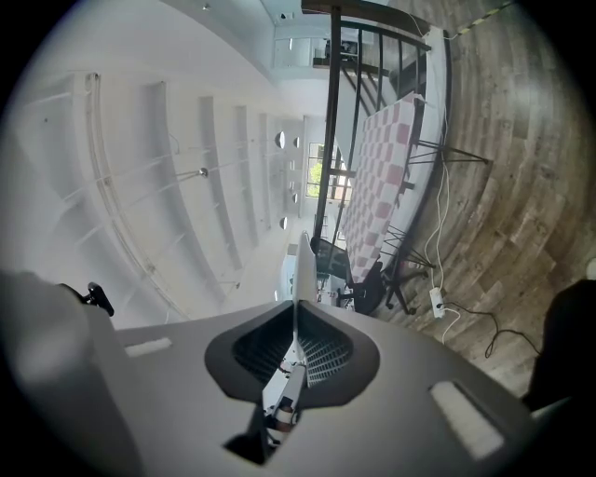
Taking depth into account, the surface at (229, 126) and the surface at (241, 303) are 5.63 m apart.
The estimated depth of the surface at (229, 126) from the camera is 3.46 m.
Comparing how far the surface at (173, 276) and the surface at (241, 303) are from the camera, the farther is the surface at (241, 303).
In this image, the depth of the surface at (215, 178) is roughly 3.52 m.
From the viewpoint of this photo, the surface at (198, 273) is 3.25 m away.
